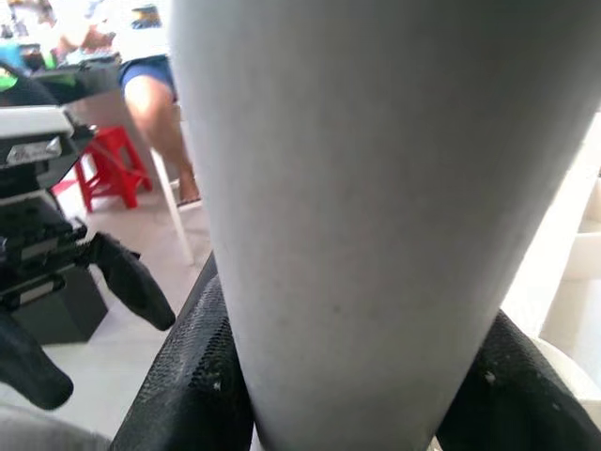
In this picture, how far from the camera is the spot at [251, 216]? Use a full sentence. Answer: The spot at [251, 216] appears at a camera distance of 50 millimeters.
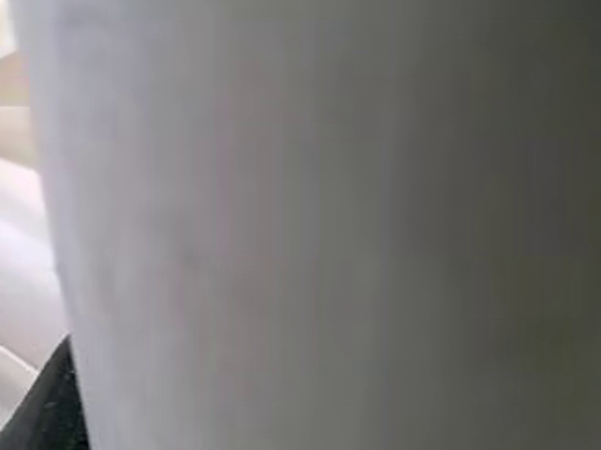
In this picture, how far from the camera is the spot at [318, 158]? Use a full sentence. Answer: The spot at [318, 158] appears at a camera distance of 45 millimeters.
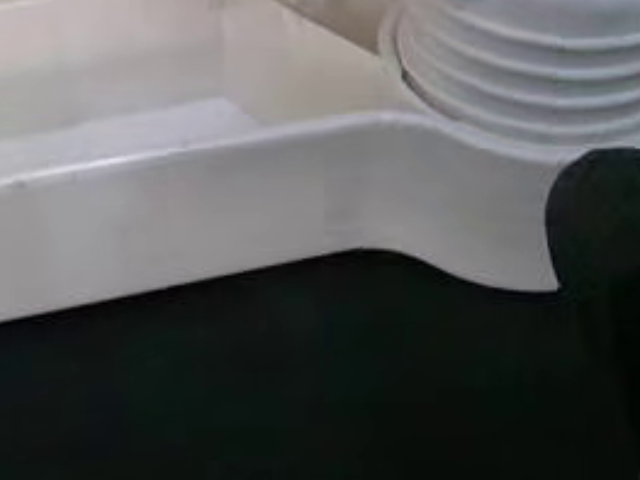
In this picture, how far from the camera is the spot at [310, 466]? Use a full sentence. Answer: The spot at [310, 466] appears at a camera distance of 164 millimeters.
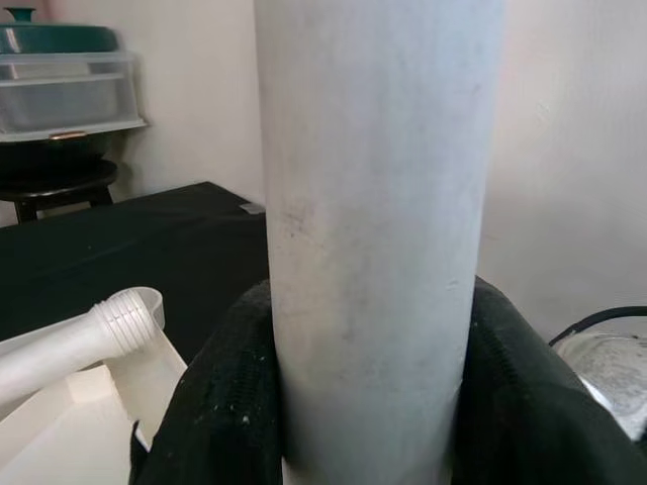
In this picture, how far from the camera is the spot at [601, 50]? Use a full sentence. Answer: The spot at [601, 50] appears at a camera distance of 333 millimeters.
